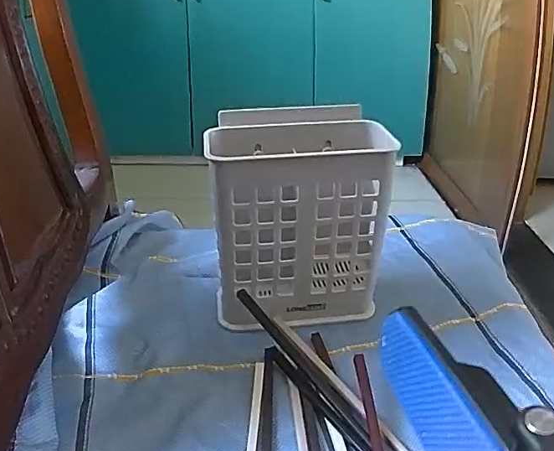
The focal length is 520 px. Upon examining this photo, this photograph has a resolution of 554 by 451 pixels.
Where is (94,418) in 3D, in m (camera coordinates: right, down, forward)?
(-0.120, 0.138, 0.326)

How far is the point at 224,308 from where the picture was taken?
16.87 inches

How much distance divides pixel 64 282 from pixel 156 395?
0.108 meters

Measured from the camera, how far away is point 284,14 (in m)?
1.607

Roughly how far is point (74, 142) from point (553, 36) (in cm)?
118.9

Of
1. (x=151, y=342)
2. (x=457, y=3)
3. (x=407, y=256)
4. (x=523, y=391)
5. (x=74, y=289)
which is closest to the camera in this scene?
(x=523, y=391)

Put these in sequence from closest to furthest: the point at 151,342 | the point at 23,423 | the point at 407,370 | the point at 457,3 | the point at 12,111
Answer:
the point at 407,370 < the point at 23,423 < the point at 12,111 < the point at 151,342 < the point at 457,3

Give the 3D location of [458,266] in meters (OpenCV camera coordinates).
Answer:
(0.188, 0.045, 0.508)

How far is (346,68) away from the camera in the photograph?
5.619 ft

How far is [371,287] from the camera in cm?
43.9

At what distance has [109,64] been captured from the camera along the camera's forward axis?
5.358 feet

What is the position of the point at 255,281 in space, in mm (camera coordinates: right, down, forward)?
(-17, 45, 415)

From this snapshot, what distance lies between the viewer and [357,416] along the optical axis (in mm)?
349

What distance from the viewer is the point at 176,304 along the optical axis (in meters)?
0.449

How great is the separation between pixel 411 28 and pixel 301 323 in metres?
1.504

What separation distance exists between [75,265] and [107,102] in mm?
1460

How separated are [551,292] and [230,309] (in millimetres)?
1108

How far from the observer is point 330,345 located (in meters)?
0.419

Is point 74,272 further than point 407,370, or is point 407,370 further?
point 74,272

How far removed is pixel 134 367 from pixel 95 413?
5.4 centimetres

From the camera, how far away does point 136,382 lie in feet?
1.192

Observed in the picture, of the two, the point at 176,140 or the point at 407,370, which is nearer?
the point at 407,370

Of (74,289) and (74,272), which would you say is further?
(74,289)
